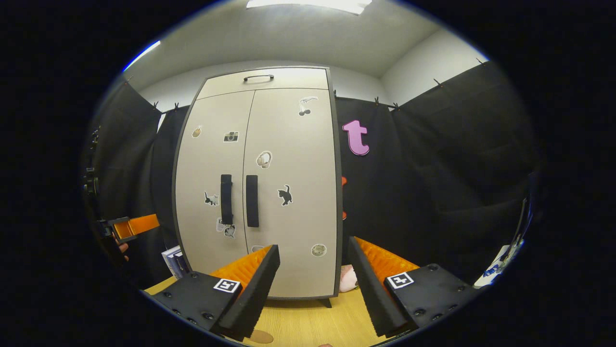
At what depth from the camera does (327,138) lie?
46.7 cm

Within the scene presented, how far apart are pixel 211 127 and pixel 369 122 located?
1.226 meters

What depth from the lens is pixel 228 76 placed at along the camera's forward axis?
18.34 inches

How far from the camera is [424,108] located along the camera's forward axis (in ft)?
2.793

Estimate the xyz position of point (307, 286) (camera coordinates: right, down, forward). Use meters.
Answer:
(-0.003, 0.403, 0.386)

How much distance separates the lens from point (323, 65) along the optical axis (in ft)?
5.608

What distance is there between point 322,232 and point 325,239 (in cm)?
3.0

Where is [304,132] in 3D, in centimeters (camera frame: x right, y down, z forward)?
(-1.2, -15.7, 46.1)

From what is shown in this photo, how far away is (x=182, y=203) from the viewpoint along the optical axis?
375 mm

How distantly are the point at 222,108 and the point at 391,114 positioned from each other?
1508mm

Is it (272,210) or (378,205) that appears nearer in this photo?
(272,210)

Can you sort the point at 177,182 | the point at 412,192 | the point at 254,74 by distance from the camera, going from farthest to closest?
the point at 412,192 > the point at 254,74 > the point at 177,182

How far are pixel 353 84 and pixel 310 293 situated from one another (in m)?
2.449

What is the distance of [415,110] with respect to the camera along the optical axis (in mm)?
965

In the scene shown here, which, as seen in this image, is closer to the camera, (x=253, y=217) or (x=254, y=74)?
(x=253, y=217)

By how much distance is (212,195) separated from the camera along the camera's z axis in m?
0.395

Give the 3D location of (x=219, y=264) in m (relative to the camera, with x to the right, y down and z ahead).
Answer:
(-0.289, 0.319, 0.360)

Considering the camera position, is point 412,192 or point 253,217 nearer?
point 253,217

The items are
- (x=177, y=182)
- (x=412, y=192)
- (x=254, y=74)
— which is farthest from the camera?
(x=412, y=192)

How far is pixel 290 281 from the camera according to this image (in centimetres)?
38.2

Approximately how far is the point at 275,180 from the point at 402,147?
49.48 inches

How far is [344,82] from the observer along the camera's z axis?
172.0cm

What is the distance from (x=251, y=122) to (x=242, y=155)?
133mm
